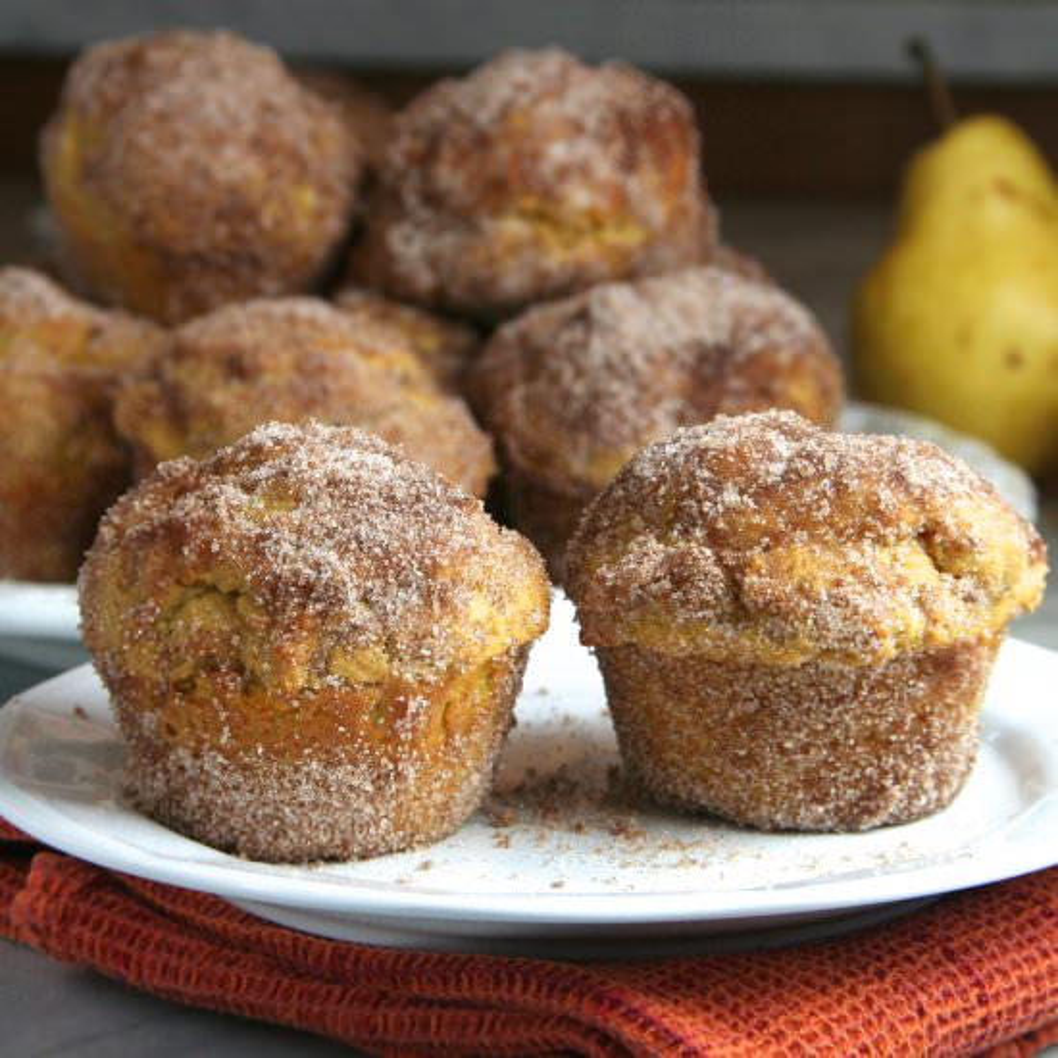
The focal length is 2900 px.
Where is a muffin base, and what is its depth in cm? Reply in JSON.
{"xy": [326, 785], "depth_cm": 43.5}
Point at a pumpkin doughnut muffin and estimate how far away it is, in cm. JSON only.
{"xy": [799, 620], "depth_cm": 43.3}
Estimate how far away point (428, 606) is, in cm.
43.1
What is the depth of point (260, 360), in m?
0.584
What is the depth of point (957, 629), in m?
0.441
